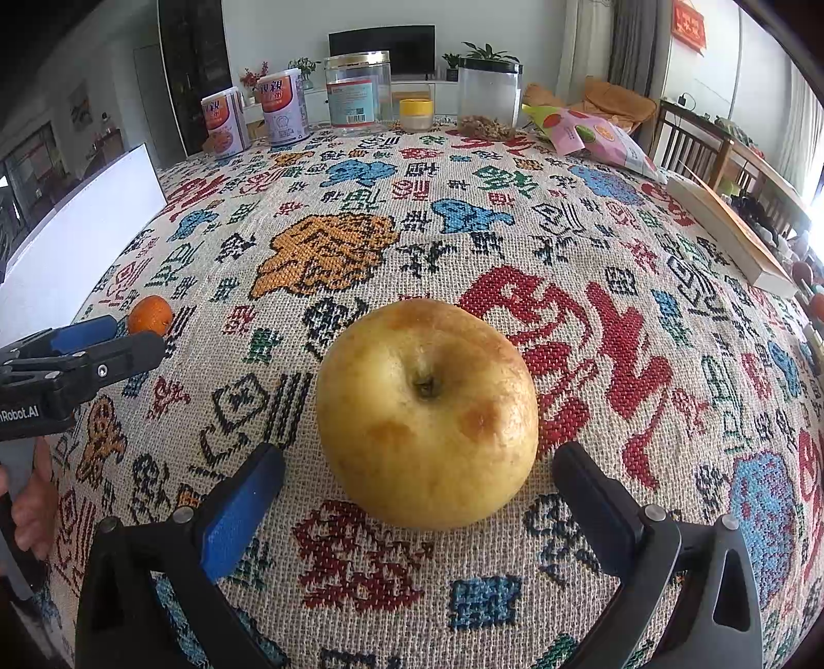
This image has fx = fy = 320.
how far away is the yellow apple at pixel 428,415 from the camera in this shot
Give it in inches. 3.1 in
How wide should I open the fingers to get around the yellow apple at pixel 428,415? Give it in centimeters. 6.2 cm
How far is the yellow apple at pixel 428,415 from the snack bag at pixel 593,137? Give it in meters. 0.418 m
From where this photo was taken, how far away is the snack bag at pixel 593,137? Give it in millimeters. 285 mm
